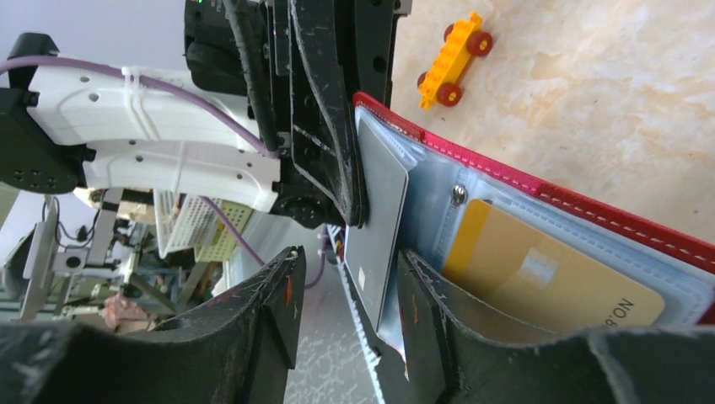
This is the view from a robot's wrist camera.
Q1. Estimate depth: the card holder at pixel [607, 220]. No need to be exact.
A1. Depth: 8 cm.

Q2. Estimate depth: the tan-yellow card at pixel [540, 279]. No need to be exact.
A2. Depth: 10 cm.

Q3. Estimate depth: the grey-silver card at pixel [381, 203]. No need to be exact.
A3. Depth: 15 cm.

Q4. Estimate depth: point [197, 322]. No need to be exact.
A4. Depth: 7 cm.

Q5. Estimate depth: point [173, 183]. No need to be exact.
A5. Depth: 39 cm.

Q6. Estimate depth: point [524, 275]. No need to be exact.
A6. Depth: 10 cm.

